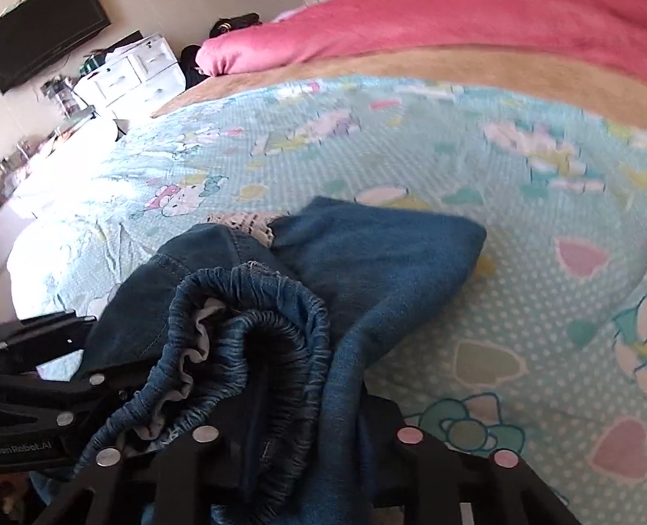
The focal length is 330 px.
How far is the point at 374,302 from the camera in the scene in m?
0.135

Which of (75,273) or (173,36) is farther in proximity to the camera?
(173,36)

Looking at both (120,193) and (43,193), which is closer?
(120,193)

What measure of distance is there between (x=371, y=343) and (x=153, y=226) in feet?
0.960

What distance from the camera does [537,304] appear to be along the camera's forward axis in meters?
0.136

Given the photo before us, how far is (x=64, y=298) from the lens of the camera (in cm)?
28.7

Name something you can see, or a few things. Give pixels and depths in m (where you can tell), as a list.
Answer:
- wall-mounted black screen (40,35)
- pants (380,261): 0.151 m
- gathered waistband (256,347): 0.114 m

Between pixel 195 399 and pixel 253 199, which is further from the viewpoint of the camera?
pixel 253 199

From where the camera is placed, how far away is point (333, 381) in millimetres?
103

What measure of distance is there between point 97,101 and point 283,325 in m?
1.795

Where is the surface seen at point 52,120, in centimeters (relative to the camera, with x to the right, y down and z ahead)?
(-144.3, -83.0, 117.5)

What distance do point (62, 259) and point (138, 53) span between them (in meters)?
1.568

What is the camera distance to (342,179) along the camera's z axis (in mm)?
254

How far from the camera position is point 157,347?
0.141 m

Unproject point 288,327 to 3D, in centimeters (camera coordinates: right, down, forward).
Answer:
(-1.3, 2.4, 11.7)

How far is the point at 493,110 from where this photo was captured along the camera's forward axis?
27.4cm

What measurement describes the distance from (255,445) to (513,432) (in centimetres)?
9.8

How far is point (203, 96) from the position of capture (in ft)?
2.420
